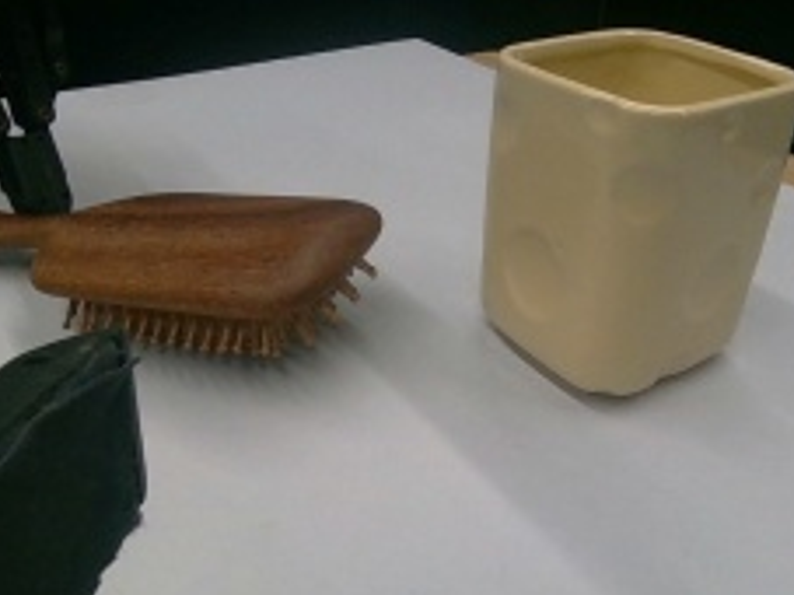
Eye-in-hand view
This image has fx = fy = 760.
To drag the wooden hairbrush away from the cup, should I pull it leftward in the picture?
yes

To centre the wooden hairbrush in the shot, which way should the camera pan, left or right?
left

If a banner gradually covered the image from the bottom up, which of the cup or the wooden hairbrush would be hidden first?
the wooden hairbrush

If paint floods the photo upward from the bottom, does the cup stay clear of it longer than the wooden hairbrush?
yes

